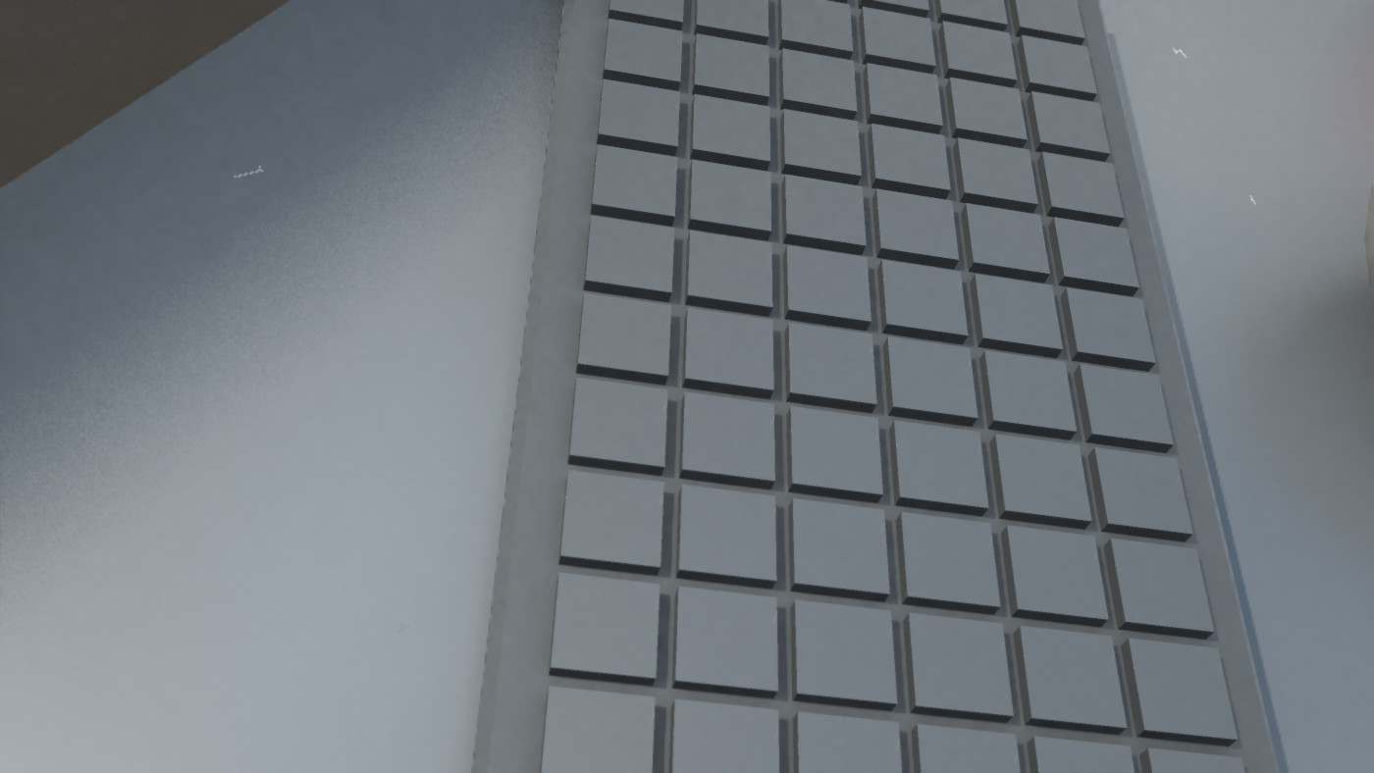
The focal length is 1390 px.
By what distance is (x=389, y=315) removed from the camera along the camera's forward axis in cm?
26.1

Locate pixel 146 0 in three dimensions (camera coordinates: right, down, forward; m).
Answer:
(-0.240, -0.172, 0.619)

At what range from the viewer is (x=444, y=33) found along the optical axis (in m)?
0.308

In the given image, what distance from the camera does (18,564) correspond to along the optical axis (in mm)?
219

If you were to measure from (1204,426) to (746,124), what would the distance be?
4.42 inches

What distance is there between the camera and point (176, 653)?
216mm

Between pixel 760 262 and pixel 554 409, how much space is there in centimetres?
5.2

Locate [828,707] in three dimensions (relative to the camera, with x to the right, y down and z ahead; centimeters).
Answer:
(2.2, 5.0, 21.6)

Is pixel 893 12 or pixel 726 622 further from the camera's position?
pixel 893 12

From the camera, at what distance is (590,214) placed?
26.7cm

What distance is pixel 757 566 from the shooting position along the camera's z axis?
225mm

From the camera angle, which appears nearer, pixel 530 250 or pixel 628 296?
pixel 628 296

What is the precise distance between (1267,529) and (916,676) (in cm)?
9.5

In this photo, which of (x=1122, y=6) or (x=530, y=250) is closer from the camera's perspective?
(x=530, y=250)

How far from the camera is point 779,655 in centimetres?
22.0

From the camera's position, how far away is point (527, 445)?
0.766ft

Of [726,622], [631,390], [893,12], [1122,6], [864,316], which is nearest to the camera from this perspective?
[726,622]

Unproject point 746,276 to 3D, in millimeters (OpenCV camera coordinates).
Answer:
(11, -21, 261)

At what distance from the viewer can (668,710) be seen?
211mm

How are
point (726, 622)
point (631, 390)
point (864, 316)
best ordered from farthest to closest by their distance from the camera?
point (864, 316), point (631, 390), point (726, 622)

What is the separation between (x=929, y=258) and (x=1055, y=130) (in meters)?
0.053

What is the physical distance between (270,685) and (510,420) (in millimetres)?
64

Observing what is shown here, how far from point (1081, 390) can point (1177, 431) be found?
2.0 cm
